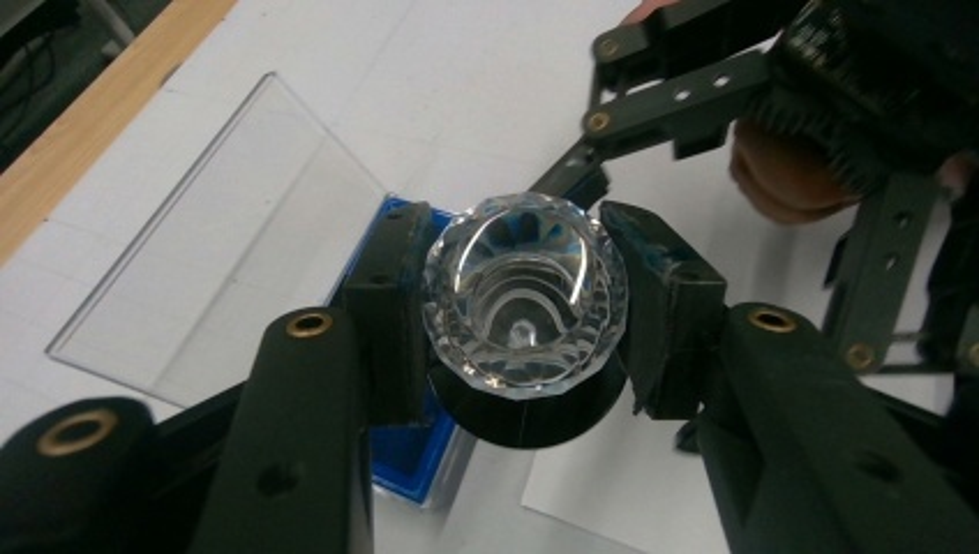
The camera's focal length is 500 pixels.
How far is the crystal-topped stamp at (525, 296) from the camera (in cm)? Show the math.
Physical size ≈ 4.1 cm
Opposite edges: (525, 192), (525, 398)
Size in pixels = 398 - 192 = 206 px
Depth = focal length * physical size / size in pixels = 500 * 4.1 / 206 = 10.0 cm
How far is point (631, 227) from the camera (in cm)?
10.1
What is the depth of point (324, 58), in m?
0.358
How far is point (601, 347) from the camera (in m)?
0.095
